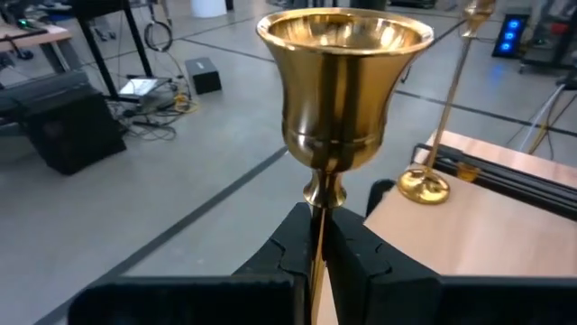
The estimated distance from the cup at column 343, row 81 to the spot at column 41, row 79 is 2.6 metres.
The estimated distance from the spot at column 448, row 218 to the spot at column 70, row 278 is 1.7 metres.
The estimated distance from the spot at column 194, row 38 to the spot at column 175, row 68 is 1.4 metres.
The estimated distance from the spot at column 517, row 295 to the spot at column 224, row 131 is 2.5 metres.
